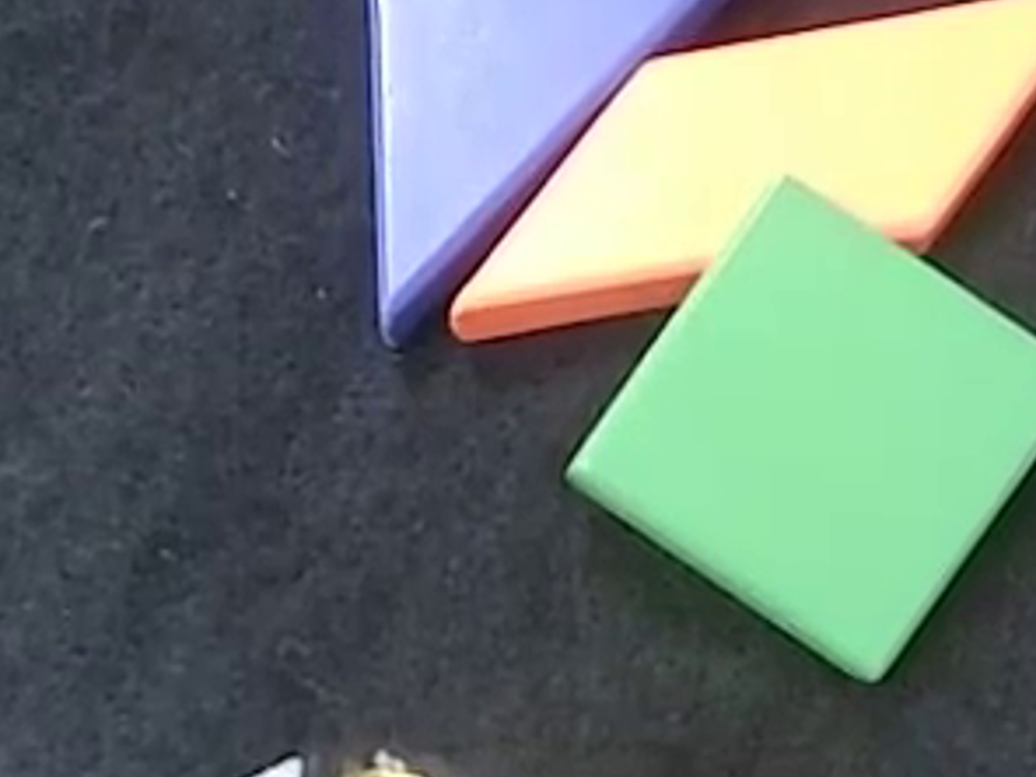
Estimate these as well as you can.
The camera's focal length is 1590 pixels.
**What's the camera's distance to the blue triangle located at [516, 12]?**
6.4 inches or so.

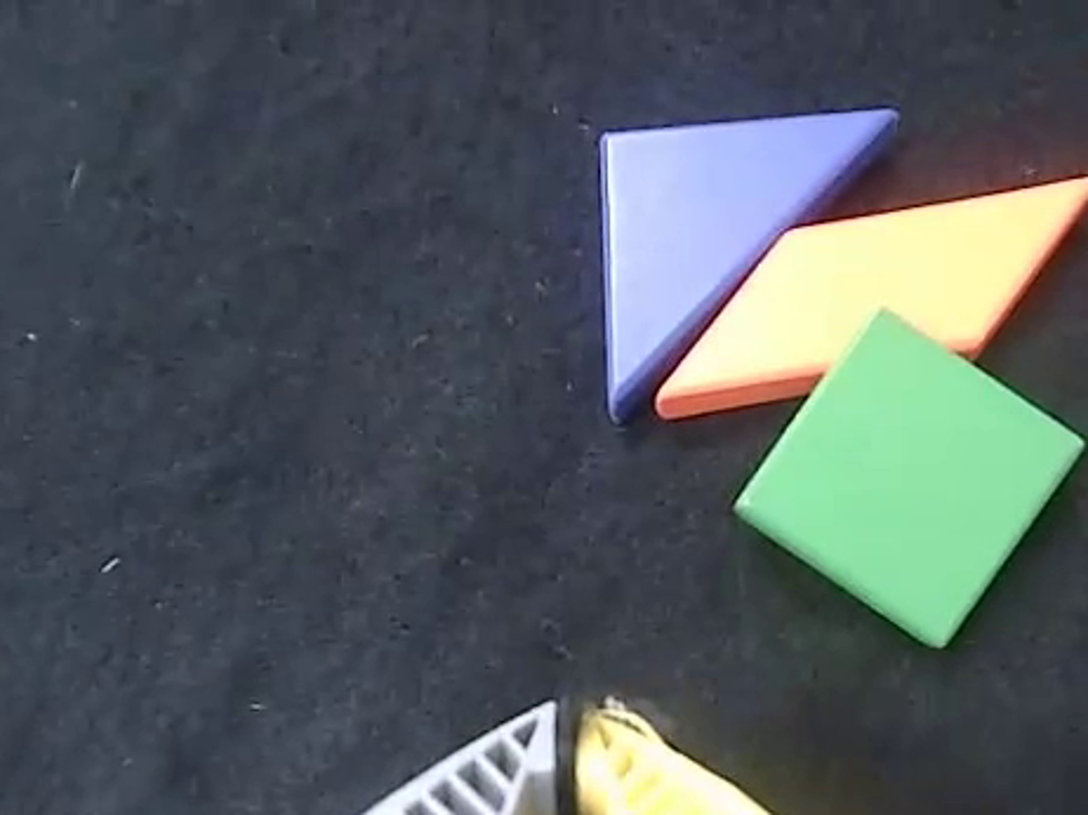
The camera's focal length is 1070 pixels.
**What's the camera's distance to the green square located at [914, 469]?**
5.8 inches or so.

